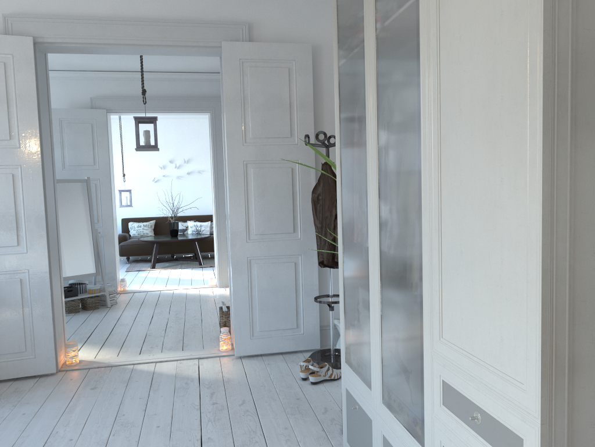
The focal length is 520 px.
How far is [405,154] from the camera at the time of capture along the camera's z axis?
3791 millimetres

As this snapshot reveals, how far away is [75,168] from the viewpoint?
6.36 metres

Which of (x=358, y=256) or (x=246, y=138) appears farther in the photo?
(x=358, y=256)

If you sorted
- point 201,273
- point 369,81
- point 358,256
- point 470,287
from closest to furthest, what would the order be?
point 470,287, point 369,81, point 358,256, point 201,273

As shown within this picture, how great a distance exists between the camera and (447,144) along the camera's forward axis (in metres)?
1.35

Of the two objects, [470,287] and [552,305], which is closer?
[552,305]

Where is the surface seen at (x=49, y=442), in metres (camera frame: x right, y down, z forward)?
(-1.28, 1.08, 2.66)

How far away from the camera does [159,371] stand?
146 inches

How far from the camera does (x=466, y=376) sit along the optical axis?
129cm

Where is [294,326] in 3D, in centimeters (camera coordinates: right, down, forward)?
(-2, 72, 398)

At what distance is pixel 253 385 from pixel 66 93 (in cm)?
484

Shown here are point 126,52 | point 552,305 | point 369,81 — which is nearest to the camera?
point 552,305

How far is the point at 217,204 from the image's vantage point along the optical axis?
22.4 feet

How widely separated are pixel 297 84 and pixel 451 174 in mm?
2725

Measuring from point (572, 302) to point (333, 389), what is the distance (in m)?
2.41

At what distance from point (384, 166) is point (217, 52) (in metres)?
1.54

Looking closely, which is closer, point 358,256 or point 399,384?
point 399,384

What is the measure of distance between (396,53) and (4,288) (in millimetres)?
3356

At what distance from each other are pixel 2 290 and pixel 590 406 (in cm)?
359

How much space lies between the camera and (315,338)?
4020 mm

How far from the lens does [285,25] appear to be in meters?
3.89

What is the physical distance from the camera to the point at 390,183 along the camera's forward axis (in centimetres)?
392

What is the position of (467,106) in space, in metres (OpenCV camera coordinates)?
(0.41, -0.30, 1.24)
